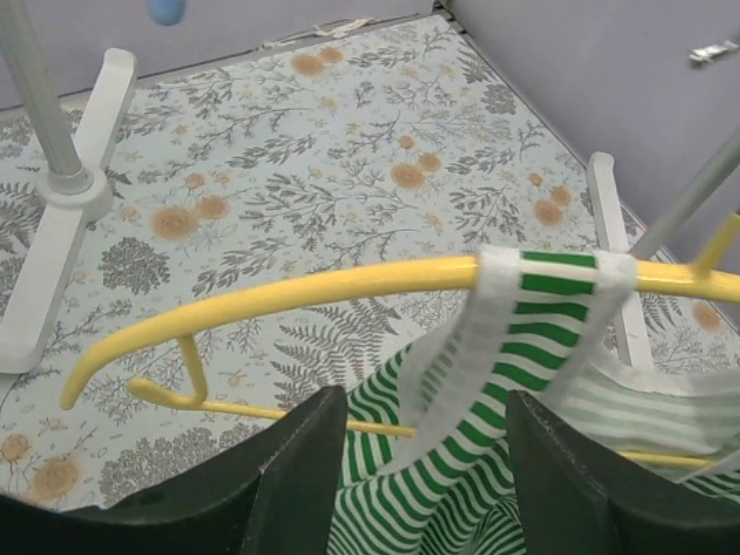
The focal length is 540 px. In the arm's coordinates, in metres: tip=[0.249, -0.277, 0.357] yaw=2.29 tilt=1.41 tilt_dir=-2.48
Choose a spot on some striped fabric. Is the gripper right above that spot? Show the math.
Striped fabric: at (435, 493)
Where the gripper would land: (348, 496)
Gap right in the picture ≈ 0.027 m
Gap up in the picture ≈ -0.006 m
Picture right, in the arm's axes = (cos(yaw), sin(yaw)) = (cos(2.29), sin(2.29)) = (-0.659, 0.752)
Picture up, in the arm's axes = (-sin(yaw), cos(yaw)) = (-0.752, -0.659)
Move = gap right * picture right + gap up * picture up = 0.027 * (-0.659, 0.752) + (-0.006) * (-0.752, -0.659) = (-0.013, 0.024) m
Goal = tip + move = (0.249, -0.277) + (-0.013, 0.024) = (0.236, -0.253) m
Distance to move = sqrt((-0.013)^2 + 0.024^2) = 0.027 m
Lined up (within 0.02 m)? 0.027 >= 0.02, so no
